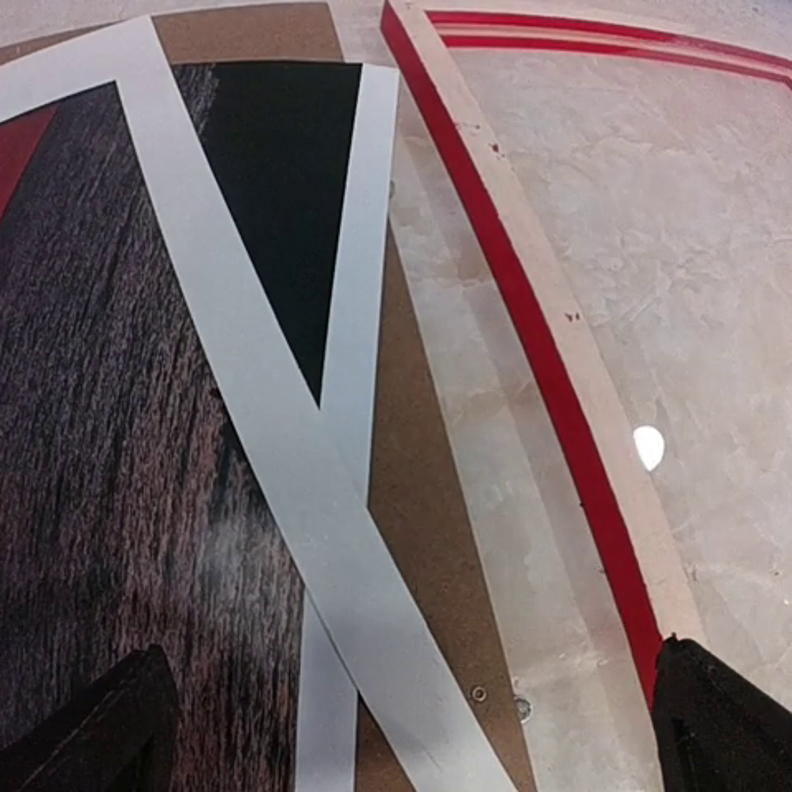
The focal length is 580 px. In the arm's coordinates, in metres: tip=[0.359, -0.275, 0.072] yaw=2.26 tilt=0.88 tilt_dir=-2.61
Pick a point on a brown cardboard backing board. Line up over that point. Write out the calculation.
Brown cardboard backing board: at (414, 487)
Where the gripper would land: (370, 667)
Offset right in the picture ~ 0.013 m
Offset up in the picture ~ 0.052 m
Picture right, in the arm's axes = (cos(yaw), sin(yaw)) = (cos(2.26), sin(2.26)) = (-0.636, 0.772)
Picture up, in the arm's axes = (-sin(yaw), cos(yaw)) = (-0.772, -0.636)
Move = offset right * picture right + offset up * picture up = 0.013 * (-0.636, 0.772) + 0.052 * (-0.772, -0.636) = (-0.048, -0.023) m
Target = tip + move = (0.359, -0.275) + (-0.048, -0.023) = (0.311, -0.298) m
Length of the move = sqrt((-0.048)**2 + (-0.023)**2) = 0.053 m
Lined up already (within 0.02 m)? 0.053 >= 0.02, so no
